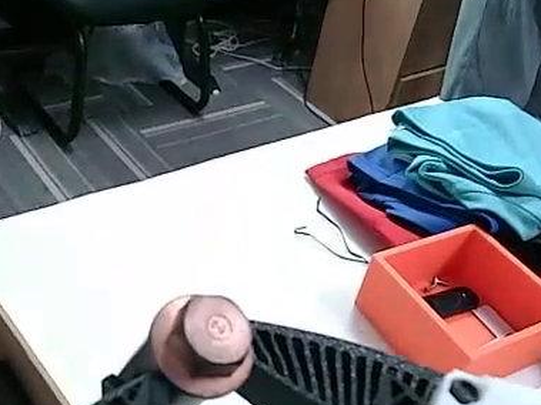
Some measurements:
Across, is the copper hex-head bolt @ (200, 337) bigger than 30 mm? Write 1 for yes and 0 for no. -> 0
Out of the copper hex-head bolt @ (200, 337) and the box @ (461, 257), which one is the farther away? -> The box
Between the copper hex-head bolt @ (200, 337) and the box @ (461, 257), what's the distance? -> Roughly 435 mm
